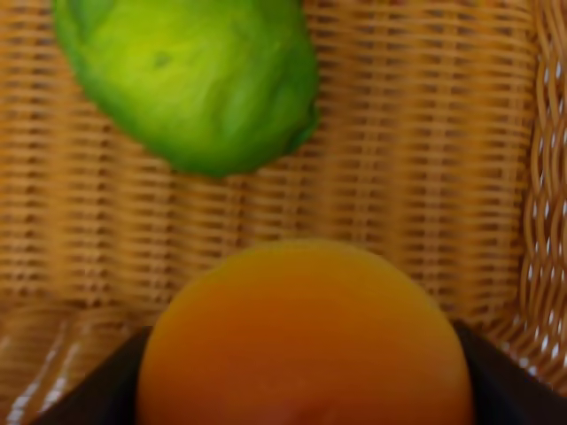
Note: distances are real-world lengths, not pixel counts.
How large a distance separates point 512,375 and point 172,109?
3.84 inches

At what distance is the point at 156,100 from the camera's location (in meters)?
0.136

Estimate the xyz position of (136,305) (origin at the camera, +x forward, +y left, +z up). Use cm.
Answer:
(19.9, 5.4, -3.3)

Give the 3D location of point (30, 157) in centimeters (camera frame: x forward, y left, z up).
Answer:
(19.6, 9.2, 2.2)

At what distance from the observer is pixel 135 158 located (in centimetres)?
19.7

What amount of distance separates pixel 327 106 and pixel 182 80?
3.11 inches

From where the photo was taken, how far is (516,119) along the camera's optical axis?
0.658 ft

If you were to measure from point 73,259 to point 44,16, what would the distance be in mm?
88

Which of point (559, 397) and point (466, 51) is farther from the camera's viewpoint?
point (466, 51)

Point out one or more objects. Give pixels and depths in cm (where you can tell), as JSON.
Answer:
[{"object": "peach", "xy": [306, 340]}, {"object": "green fruit", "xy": [190, 74], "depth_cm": 13.4}]

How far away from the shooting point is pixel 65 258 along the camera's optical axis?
19.8 centimetres

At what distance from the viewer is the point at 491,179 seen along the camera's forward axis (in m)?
0.201

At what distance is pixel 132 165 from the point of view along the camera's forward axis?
0.645 feet

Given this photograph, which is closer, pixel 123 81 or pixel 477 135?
pixel 123 81

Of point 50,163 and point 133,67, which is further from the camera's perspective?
point 50,163

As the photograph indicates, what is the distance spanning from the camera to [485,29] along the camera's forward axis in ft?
0.653

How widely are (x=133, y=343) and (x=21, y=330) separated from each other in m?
0.092

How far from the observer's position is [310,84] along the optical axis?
0.148 m
